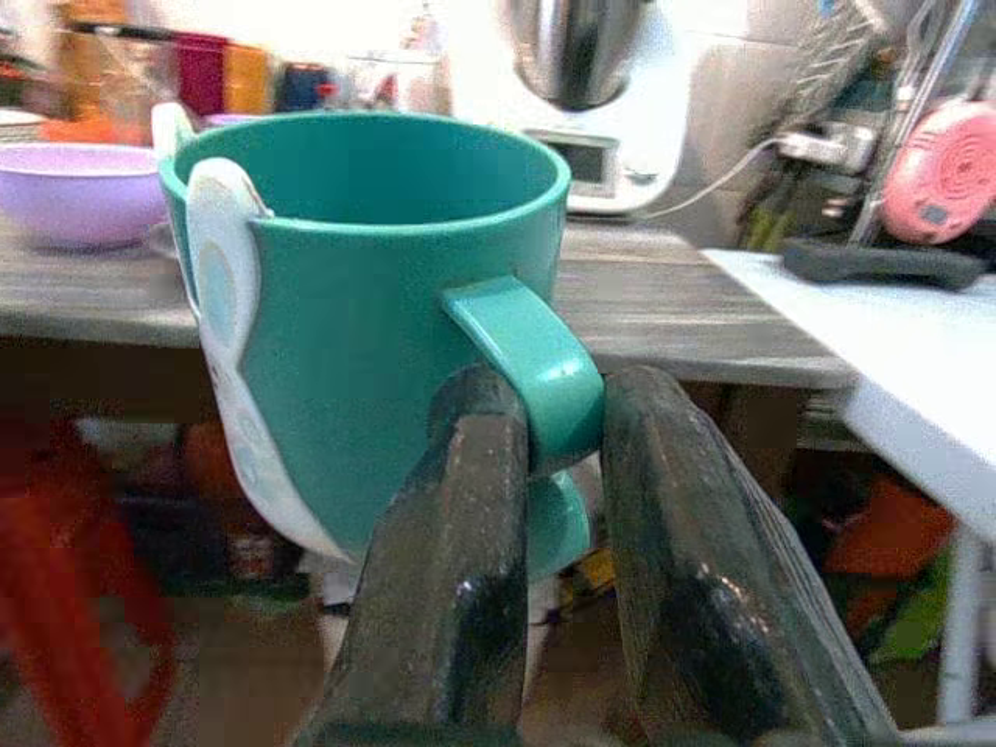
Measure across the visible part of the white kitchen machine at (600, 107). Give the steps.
Physical span ≈ 30.9 cm
Opposite edges: (452, 107), (687, 107)
Span in the image = 687 − 452 = 235 px
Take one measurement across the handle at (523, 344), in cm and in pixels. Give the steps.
Physical span ≈ 3.2 cm
Opposite edges: (488, 281), (584, 454)
Span in the image = √((584 − 488)² + (454 − 281)²) = 198 px
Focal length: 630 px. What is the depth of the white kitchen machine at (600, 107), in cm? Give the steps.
Depth = focal length × physical span ÷ span in the image = 630 × 30.9 ÷ 235 = 82.8 cm
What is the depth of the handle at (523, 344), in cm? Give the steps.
Depth = focal length × physical span ÷ span in the image = 630 × 3.2 ÷ 198 = 10.2 cm
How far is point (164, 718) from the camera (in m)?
0.931
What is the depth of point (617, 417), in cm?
8.6
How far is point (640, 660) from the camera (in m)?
0.071
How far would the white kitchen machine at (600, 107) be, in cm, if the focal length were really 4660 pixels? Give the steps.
Depth = focal length × physical span ÷ span in the image = 4660 × 30.9 ÷ 235 = 612.7 cm
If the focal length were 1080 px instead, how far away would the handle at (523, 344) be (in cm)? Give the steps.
Depth = focal length × physical span ÷ span in the image = 1080 × 3.2 ÷ 198 = 17.5 cm
